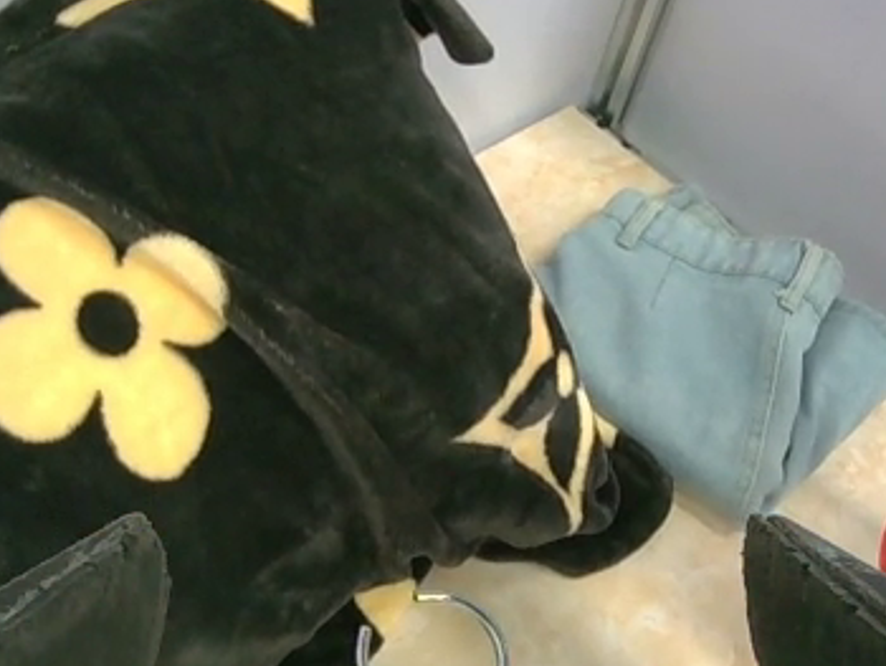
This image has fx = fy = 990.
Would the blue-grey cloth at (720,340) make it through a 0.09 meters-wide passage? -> No.
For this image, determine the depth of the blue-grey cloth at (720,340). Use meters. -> Roughly 0.666 meters.
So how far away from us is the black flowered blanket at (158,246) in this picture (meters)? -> Roughly 0.365 meters.
